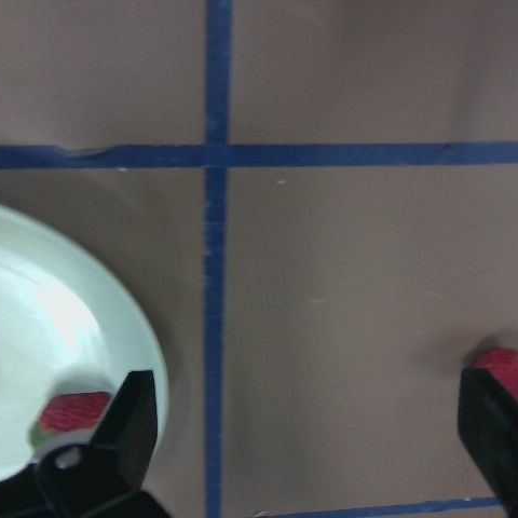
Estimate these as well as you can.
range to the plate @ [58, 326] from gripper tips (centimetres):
12.6
